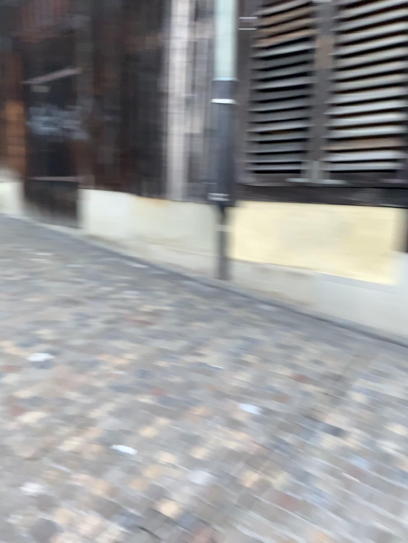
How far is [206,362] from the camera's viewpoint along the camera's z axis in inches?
117

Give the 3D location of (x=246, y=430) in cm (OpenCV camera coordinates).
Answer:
(22, 82, 228)

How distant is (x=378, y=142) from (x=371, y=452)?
7.75 ft

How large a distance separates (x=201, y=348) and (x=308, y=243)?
1.51 metres

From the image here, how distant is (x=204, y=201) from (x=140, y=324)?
5.81ft

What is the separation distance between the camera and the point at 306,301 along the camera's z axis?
4.12 m

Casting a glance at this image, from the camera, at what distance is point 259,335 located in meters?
3.49

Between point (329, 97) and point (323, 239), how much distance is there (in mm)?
1181

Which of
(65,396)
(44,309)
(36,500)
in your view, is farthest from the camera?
(44,309)

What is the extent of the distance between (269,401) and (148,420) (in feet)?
2.30

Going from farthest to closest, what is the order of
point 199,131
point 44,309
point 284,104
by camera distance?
point 199,131
point 284,104
point 44,309

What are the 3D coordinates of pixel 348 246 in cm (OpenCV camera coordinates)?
(122, -16, 383)

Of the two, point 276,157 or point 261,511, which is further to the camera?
point 276,157

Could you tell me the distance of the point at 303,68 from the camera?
3951 millimetres

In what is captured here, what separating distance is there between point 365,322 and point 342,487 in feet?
6.82

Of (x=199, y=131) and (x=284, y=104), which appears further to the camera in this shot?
(x=199, y=131)

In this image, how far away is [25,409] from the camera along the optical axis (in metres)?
2.28

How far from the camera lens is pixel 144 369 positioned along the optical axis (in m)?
2.82

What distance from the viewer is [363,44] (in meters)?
3.56

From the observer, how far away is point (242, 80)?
14.1ft

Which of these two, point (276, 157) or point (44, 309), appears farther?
point (276, 157)

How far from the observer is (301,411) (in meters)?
2.48

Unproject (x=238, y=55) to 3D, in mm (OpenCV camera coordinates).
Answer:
(327, -1978, 4293)
